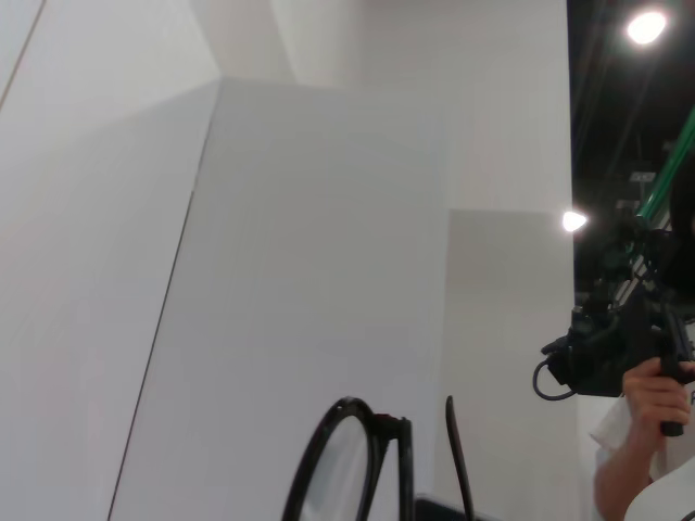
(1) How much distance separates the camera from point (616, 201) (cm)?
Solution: 553 cm
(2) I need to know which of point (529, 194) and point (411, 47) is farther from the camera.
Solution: point (411, 47)
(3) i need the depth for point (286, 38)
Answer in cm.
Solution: 155 cm
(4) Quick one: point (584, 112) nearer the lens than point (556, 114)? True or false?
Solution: false
